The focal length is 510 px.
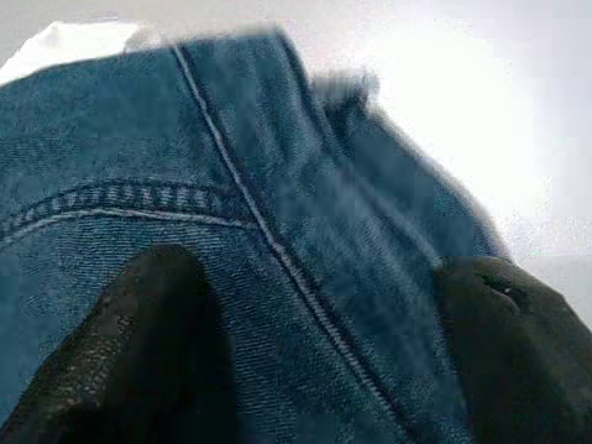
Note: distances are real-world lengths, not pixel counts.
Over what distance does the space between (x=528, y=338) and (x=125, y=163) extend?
0.093m

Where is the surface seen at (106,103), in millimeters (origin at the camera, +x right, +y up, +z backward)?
(-50, 31, -132)

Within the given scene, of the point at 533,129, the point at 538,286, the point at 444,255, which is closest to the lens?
the point at 538,286

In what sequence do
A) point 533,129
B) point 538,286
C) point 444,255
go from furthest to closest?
point 533,129 → point 444,255 → point 538,286

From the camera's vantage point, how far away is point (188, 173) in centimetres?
11.6

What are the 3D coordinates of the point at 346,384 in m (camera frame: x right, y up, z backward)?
(0.009, -0.030, -0.092)

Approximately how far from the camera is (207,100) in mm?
127

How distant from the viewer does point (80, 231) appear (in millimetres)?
113

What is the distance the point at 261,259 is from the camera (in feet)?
0.340

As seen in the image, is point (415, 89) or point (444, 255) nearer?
point (444, 255)

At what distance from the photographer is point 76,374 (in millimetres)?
59

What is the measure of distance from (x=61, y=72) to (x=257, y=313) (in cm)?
9.0

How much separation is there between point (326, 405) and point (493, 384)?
0.098 ft

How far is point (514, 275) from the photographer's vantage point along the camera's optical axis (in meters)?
0.085

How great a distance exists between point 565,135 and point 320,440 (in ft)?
0.343

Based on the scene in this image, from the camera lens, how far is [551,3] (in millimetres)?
163

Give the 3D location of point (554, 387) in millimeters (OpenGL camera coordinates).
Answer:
(31, -20, -62)

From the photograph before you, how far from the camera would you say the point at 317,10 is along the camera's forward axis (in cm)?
21.3

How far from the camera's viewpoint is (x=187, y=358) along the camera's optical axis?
0.298ft

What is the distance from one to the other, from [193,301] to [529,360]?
2.27 inches

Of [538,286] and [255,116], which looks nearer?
[538,286]

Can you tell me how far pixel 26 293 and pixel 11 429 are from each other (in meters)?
0.069
